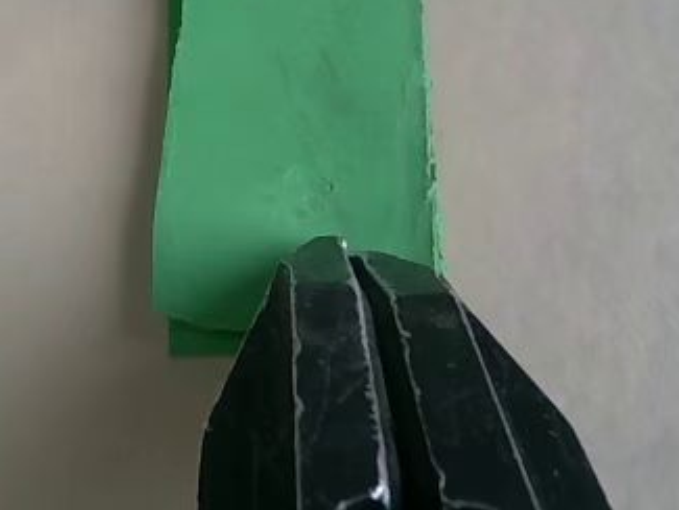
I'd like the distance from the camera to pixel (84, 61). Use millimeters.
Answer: 115 mm
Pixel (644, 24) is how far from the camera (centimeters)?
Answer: 12.5 cm
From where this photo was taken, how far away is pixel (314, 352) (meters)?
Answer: 0.070 m
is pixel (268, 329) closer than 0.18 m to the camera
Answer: Yes
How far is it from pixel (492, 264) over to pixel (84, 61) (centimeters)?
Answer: 6.5 cm
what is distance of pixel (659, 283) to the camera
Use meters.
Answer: 0.113 m
